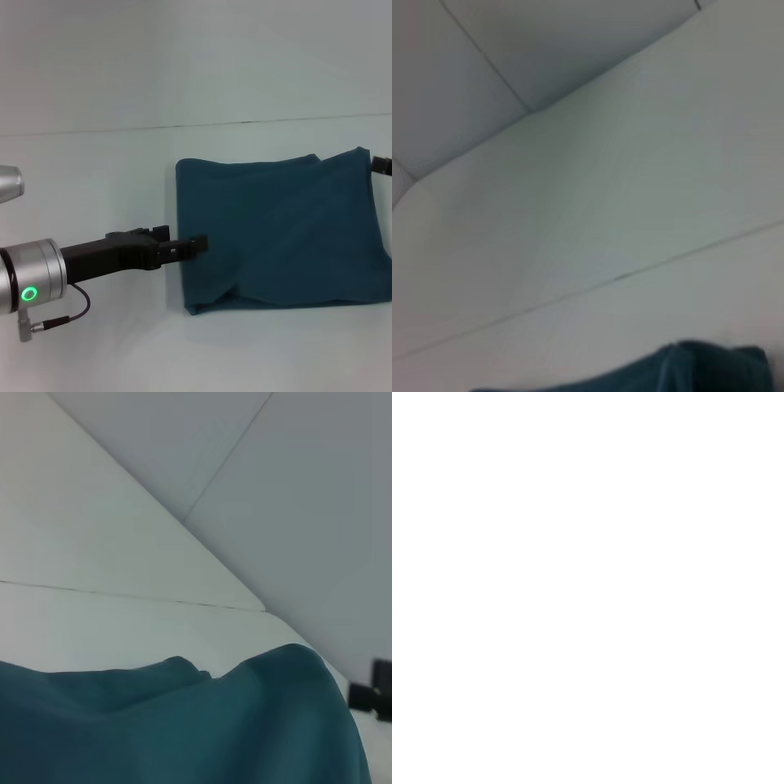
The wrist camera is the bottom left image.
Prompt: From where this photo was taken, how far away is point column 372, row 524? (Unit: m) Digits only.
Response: 0.794

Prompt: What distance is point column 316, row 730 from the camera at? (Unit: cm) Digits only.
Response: 40.4

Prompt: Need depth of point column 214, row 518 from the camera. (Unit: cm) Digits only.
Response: 90.7

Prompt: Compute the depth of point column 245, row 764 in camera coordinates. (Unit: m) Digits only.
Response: 0.362

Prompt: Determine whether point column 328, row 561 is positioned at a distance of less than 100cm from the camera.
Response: yes

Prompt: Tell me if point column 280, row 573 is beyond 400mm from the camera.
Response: yes

